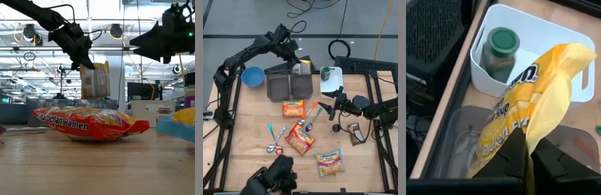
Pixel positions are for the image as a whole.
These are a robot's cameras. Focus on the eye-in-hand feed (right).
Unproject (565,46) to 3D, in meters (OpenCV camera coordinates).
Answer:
(0.034, -0.028, 0.108)

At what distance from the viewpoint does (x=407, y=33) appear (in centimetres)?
69.5

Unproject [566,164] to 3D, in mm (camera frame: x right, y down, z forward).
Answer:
(21, 22, 65)

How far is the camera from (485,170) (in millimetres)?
62

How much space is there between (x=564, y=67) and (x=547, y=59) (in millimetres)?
11

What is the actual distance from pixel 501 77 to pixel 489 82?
0.069 feet

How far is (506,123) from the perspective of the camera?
4.52 inches

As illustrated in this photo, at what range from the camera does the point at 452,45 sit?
0.71 m

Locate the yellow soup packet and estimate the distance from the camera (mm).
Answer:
[529,104], 102 mm

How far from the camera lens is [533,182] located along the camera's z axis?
0.271ft

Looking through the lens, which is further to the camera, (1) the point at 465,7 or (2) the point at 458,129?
(1) the point at 465,7

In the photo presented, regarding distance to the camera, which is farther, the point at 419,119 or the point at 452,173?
the point at 419,119

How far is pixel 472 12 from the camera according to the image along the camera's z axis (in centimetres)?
48.0

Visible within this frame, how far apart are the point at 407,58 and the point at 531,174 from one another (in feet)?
2.22

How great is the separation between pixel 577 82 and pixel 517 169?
32.5 cm

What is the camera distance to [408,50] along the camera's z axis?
0.67 meters

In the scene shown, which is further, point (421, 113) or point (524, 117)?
point (421, 113)

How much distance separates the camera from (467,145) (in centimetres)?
30.5
